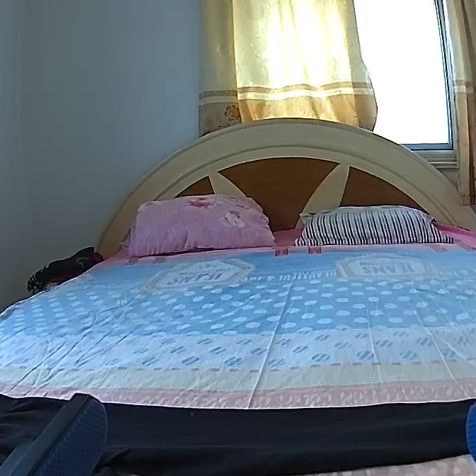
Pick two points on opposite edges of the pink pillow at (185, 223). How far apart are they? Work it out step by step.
True size ≈ 56.6 cm
Endpoints: (131, 228), (267, 218)
Apparent size = √((267 − 131)² + (228 − 218)²) = 136 px
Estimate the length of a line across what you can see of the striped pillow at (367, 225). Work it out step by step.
True size ≈ 56.6 cm
Endpoints: (302, 227), (434, 223)
Apparent size = √((434 − 302)² + (227 − 223)²) = 132 px
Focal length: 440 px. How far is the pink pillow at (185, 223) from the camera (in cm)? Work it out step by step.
Depth = focal length × true size / apparent size = 440 × 56.6 / 136 = 183.1 cm
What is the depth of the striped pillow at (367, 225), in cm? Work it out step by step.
Depth = focal length × true size / apparent size = 440 × 56.6 / 132 = 188.7 cm
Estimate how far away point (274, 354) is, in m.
0.758
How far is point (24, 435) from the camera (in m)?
0.464
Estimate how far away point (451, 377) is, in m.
0.618
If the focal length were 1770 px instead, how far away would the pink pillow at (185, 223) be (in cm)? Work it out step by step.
Depth = focal length × true size / apparent size = 1770 × 56.6 / 136 = 736.6 cm
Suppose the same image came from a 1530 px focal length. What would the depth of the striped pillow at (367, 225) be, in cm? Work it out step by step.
Depth = focal length × true size / apparent size = 1530 × 56.6 / 132 = 656.0 cm
